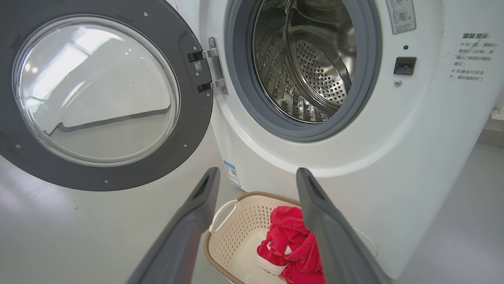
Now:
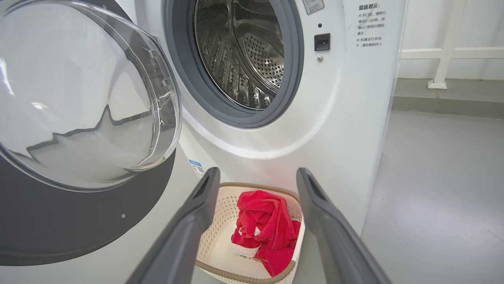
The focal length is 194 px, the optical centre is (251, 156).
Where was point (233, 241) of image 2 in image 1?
[259, 253]
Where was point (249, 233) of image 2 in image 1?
[279, 250]
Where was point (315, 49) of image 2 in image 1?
[395, 72]
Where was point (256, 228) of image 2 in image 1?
[288, 247]
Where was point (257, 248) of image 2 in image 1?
[284, 267]
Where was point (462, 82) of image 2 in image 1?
out of view
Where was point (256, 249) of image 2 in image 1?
[282, 267]
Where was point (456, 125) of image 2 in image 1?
out of view
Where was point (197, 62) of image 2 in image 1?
[249, 66]
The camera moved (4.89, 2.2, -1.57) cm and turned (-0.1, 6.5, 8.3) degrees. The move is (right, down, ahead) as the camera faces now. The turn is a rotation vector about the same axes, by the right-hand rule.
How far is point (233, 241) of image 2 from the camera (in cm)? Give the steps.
Match in image 1: (259, 253)
Lens distortion: small
With the camera's turn undone = (259, 253) rotated by (0.1, -6.5, -8.3) degrees = (251, 252)
Parallax in x = 251 − 233 = 18 px
Pixels from centre = 251 − 251 = 0 px
Depth = (focal length × move right − pixels from centre × move ahead) ÷ parallax = (194 × 4.89 − 0 × (-1.57)) ÷ 18 = (948.66 − 0) ÷ 18 = 948.66 ÷ 18 = 52.7 cm
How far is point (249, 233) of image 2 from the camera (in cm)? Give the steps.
Match in image 1: (279, 250)
Lens distortion: small
With the camera's turn undone = (279, 250) rotated by (0.1, -6.5, -8.3) degrees = (270, 245)
Parallax in x = 270 − 249 = 21 px
Pixels from centre = 270 − 251 = 19 px
Depth = (focal length × move right − pixels from centre × move ahead) ÷ parallax = (194 × 4.89 − 19 × (-1.57)) ÷ 21 = (948.66 − (-29.83)) ÷ 21 = 978.49 ÷ 21 = 46.6 cm
